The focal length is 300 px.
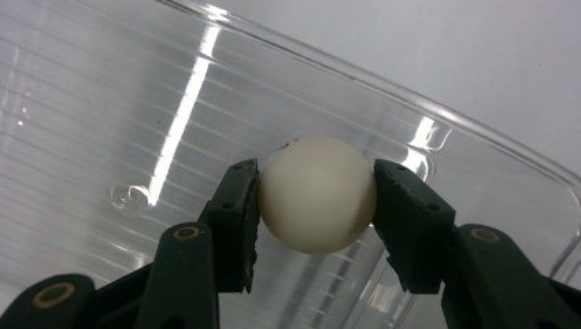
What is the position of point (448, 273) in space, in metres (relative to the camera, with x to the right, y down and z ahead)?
(0.038, 0.026, 0.070)

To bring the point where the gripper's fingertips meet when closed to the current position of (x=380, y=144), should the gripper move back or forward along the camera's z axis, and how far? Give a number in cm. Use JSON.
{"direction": "forward", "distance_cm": 2.6}

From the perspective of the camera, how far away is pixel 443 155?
140mm

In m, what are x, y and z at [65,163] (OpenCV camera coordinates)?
(-0.113, 0.000, 0.148)

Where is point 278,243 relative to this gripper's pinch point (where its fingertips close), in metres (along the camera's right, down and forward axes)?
(-0.016, 0.032, 0.037)

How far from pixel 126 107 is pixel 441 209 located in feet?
0.459

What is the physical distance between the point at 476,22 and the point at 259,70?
0.098 meters

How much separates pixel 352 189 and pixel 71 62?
0.143m

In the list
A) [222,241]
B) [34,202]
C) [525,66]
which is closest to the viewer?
[222,241]

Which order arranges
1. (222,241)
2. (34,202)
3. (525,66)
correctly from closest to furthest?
(222,241) < (525,66) < (34,202)

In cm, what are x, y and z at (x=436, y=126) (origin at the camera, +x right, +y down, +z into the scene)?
(6.8, -1.8, 13.8)

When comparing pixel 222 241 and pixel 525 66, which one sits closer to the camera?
pixel 222 241

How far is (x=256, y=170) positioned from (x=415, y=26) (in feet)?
0.314

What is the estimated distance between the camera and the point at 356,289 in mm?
153

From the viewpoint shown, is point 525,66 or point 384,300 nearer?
point 525,66

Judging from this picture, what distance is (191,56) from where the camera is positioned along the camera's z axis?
137 mm

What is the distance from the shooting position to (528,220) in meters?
0.143

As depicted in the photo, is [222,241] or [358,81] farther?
[358,81]

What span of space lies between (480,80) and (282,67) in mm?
89

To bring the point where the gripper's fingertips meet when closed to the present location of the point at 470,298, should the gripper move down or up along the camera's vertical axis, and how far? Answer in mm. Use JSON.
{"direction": "down", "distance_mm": 20}

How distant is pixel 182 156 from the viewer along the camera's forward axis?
144 mm

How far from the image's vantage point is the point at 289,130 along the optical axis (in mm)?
140

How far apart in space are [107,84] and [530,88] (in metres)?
0.195

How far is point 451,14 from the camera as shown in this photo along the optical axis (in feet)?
0.423

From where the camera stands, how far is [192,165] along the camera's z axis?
14.5cm

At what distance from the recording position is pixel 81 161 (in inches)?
5.80

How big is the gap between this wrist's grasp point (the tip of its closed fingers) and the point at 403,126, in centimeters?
5.6
